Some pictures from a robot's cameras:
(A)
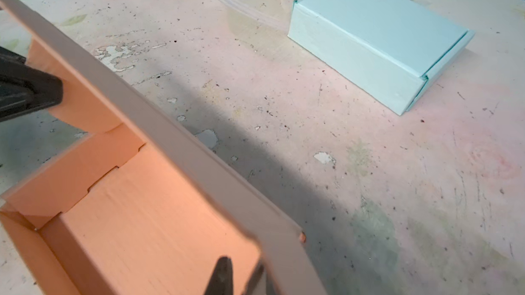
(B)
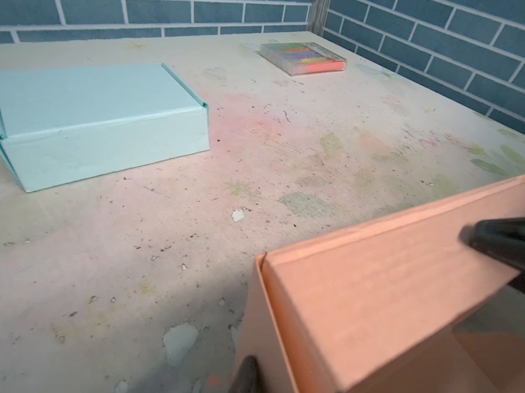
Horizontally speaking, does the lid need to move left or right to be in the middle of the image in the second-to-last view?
left
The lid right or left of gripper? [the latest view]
left
